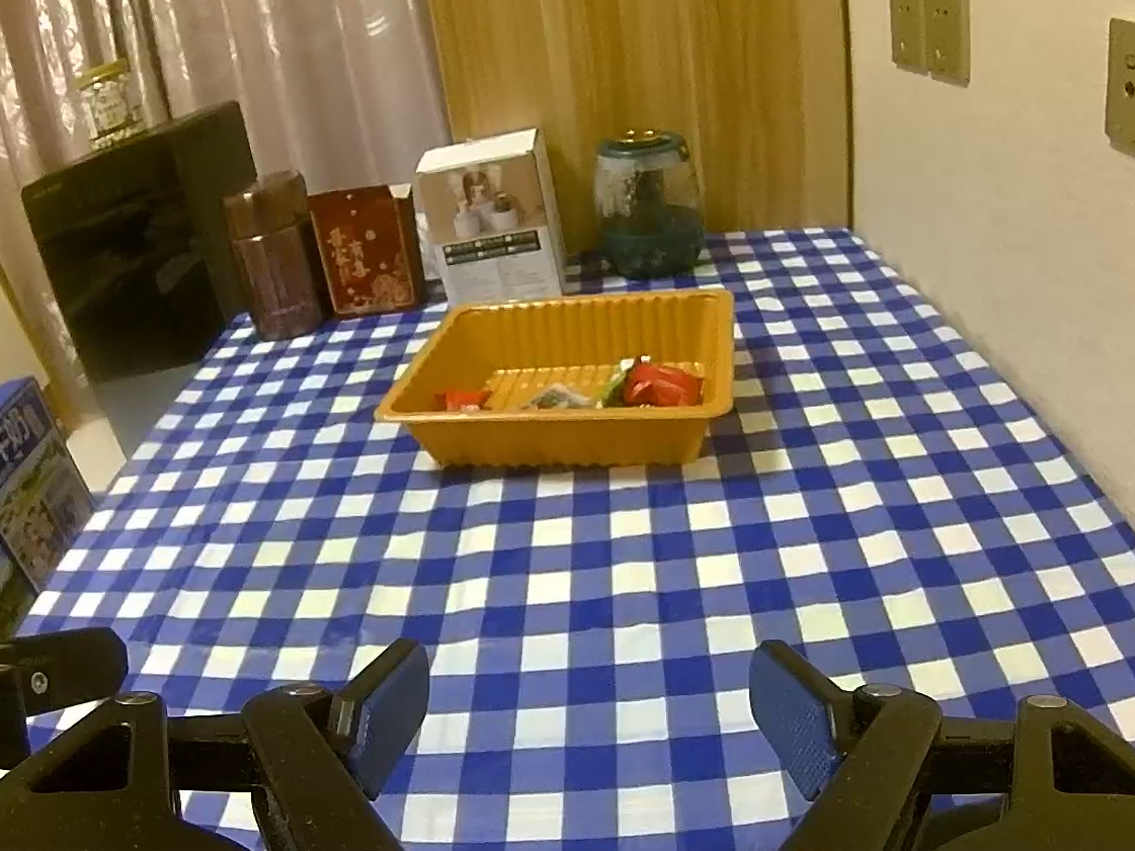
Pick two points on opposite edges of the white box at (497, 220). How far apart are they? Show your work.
Real size ~ 14.7 cm
Edge pixels: (427, 234), (557, 209)
Apparent size = sqrt((557 - 427)**2 + (234 - 209)**2) = 132 px
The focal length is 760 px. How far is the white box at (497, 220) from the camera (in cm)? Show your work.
Distance from the camera = focal length * real size / apparent size = 760 * 14.7 / 132 = 84.6 cm
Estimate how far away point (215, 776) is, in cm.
8.2
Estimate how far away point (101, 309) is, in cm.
102.7
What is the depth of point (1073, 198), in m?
0.447
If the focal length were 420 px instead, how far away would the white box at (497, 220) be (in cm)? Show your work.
Distance from the camera = focal length * real size / apparent size = 420 * 14.7 / 132 = 46.8 cm
